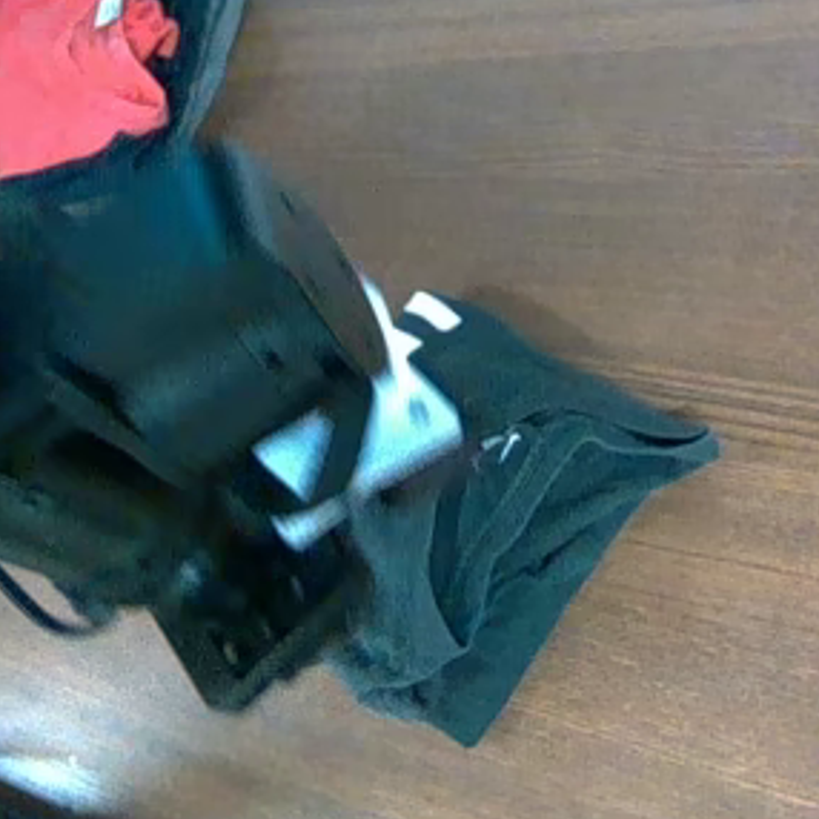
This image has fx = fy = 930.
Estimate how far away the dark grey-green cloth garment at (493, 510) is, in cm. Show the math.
Real size ≈ 21.6 cm
Edge pixels: (387, 711), (569, 367)
Apparent size = √((569 − 387)² + (711 − 367)²) = 389 px
Depth = focal length × real size / apparent size = 930 × 21.6 / 389 = 51.6 cm
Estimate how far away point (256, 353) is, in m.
0.21
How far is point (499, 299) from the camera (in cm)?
59.8
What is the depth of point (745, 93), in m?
0.58
